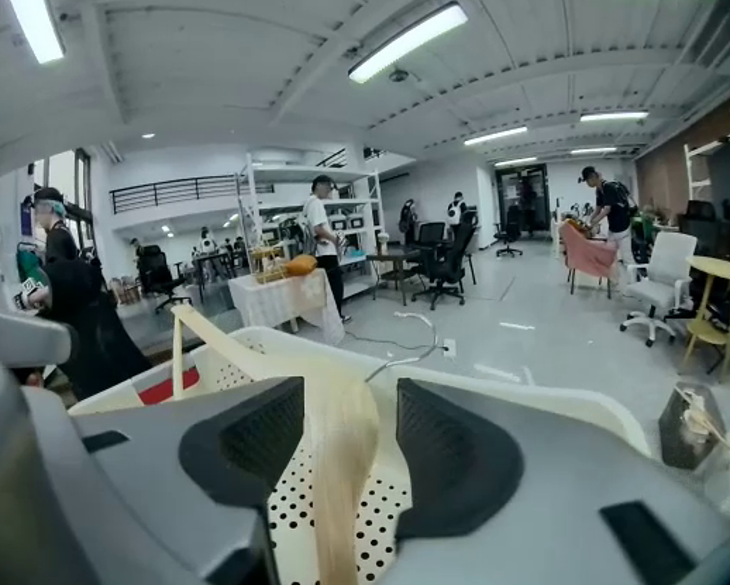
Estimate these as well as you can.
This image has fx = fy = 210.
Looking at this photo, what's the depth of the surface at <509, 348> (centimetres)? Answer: about 158.0 centimetres
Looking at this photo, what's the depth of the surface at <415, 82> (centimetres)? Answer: about 177.0 centimetres
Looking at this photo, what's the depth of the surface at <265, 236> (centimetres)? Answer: about 219.1 centimetres
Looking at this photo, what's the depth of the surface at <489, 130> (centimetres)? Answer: about 349.5 centimetres
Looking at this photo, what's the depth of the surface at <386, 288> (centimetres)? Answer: about 342.9 centimetres
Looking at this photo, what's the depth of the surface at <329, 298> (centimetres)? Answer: about 169.4 centimetres
